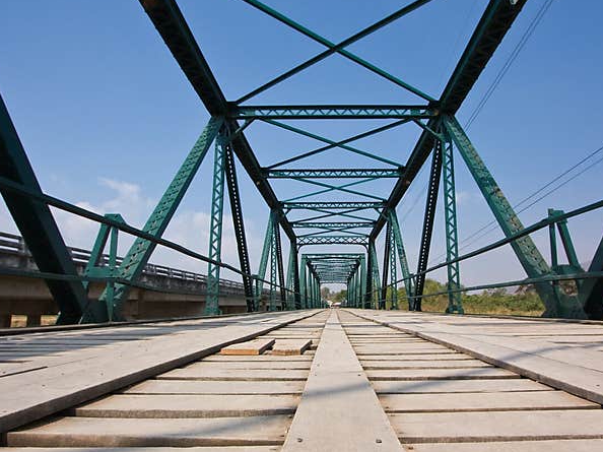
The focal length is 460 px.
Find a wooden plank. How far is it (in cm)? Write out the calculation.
Location: (153, 431)
Edges: (5, 437), (285, 429)
Span in the image = √((285 - 5)² + (437 - 429)²) = 280 px
Physical span ≈ 70.0 cm
Depth = focal length × physical span / span in the image = 460 × 70.0 / 280 = 115.0 cm
